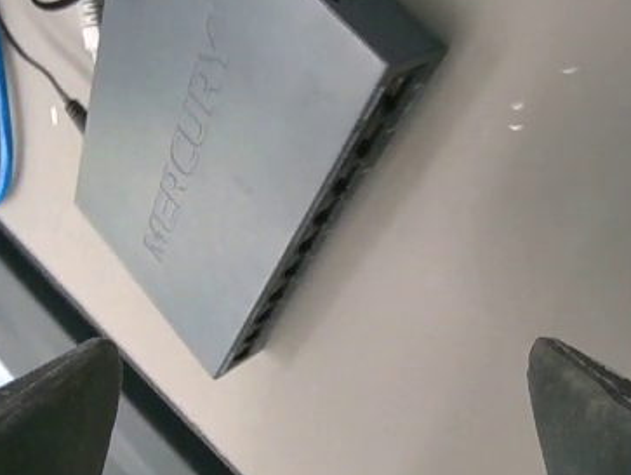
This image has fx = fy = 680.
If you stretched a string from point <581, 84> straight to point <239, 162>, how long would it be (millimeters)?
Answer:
101 millimeters
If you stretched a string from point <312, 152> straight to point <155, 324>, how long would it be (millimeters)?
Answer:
192 millimeters
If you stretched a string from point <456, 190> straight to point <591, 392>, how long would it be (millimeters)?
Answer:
86 millimeters
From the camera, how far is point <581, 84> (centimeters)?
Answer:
15.2 centimeters
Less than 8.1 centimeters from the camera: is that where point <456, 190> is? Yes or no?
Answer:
no
